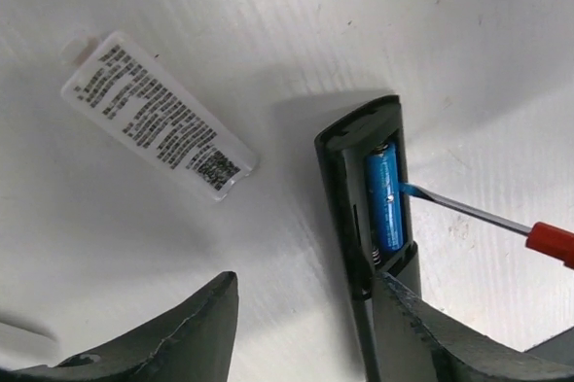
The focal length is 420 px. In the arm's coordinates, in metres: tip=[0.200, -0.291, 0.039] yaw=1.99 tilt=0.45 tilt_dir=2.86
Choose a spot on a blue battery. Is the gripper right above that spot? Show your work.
Blue battery: at (382, 161)
Spot straight below the gripper: (294, 254)
Gap right in the picture ≈ 0.026 m
Gap up in the picture ≈ 0.042 m
Picture right, in the arm's axes = (cos(yaw), sin(yaw)) = (cos(1.99), sin(1.99)) = (-0.407, 0.913)
Picture up, in the arm's axes = (-sin(yaw), cos(yaw)) = (-0.913, -0.407)
Move = gap right * picture right + gap up * picture up = 0.026 * (-0.407, 0.913) + 0.042 * (-0.913, -0.407) = (-0.049, 0.007) m
Target = tip + move = (0.200, -0.291) + (-0.049, 0.007) = (0.151, -0.284) m
Length of the move = sqrt((-0.049)^2 + 0.007^2) = 0.049 m
Lined up (within 0.02 m)? 0.049 >= 0.02, so no
